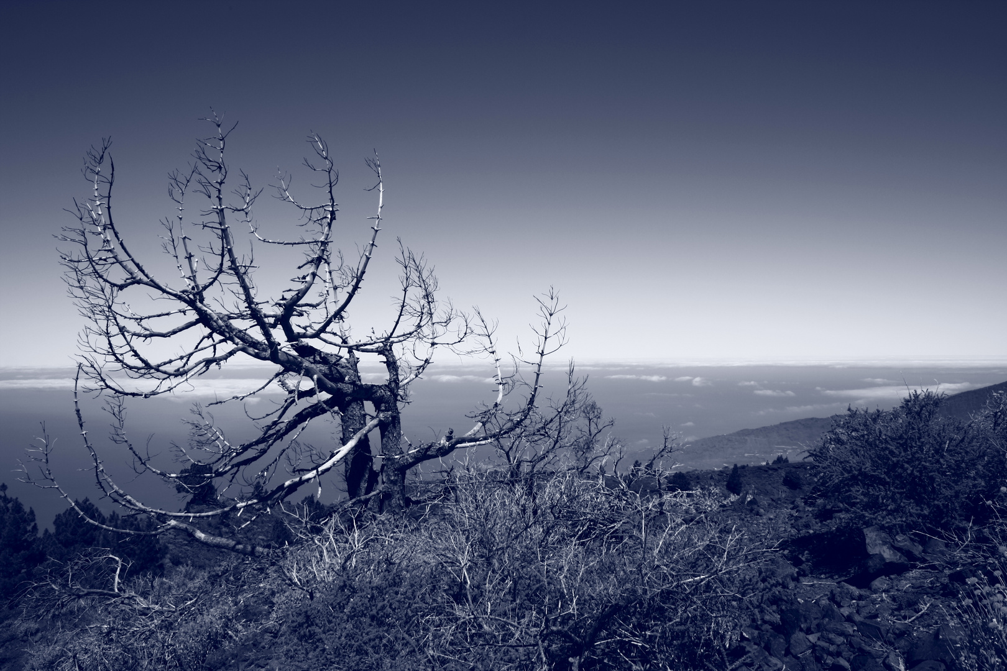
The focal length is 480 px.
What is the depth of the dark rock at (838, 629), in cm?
394.7
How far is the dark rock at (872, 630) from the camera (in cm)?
385.8
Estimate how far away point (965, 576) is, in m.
4.457
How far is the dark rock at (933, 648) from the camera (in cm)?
339.8
